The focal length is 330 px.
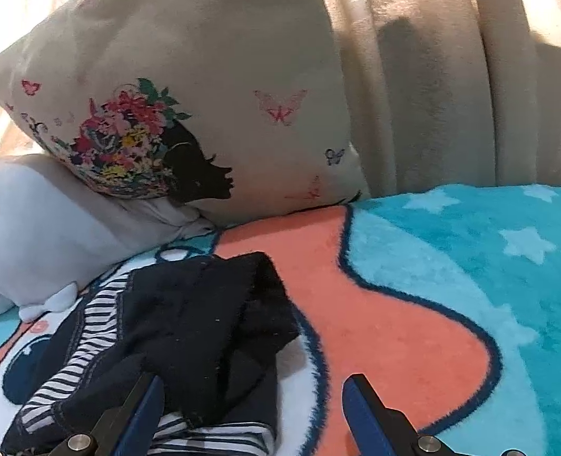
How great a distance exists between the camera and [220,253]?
0.30m

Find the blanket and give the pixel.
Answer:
[547, 308]

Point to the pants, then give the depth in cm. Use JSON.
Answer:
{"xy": [194, 335], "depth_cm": 15.2}

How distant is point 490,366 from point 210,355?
15.7cm

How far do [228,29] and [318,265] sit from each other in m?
0.20

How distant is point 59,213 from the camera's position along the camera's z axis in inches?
11.52

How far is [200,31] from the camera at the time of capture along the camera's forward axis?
8.02 inches

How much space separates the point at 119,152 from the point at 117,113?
42 millimetres

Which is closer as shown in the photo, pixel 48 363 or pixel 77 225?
pixel 48 363

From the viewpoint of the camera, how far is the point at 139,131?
9.99 inches

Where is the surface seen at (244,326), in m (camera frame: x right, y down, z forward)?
(-0.018, 0.050, 0.160)

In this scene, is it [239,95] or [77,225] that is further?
[77,225]

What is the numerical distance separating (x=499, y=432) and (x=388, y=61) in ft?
1.06

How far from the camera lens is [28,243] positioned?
27.8 centimetres

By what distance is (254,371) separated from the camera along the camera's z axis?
15.1 centimetres

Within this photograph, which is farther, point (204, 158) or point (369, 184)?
point (369, 184)

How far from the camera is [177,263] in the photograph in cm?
20.1

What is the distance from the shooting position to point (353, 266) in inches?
9.72

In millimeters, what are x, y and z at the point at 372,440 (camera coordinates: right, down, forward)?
(29, 60, 76)
